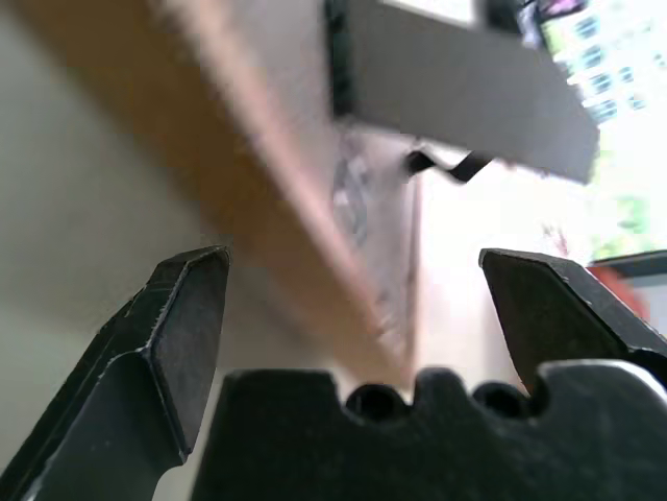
the depth at the spot at x=157, y=336? [meters]
Answer:
0.061 metres.
What's the camera depth reading for the spot at x=147, y=429? [meters]
Answer:
0.062 metres.
Please report the distance between the lens and the spot at x=360, y=480. [meters]
Answer:
0.039 metres.
At what distance from the camera does the spot at x=578, y=283 appear? [meters]
Answer:
0.071 metres.
What is the depth value of the spot at x=105, y=329? [meters]
Answer:
0.064 metres.
Of the spot at x=174, y=400 and the spot at x=322, y=461, which sits deeper in the scene?
Answer:
The spot at x=174, y=400.
Taking depth into account, what's the distance between the spot at x=174, y=400 and the spot at x=360, y=480? [meters]
Answer:
0.036 metres.
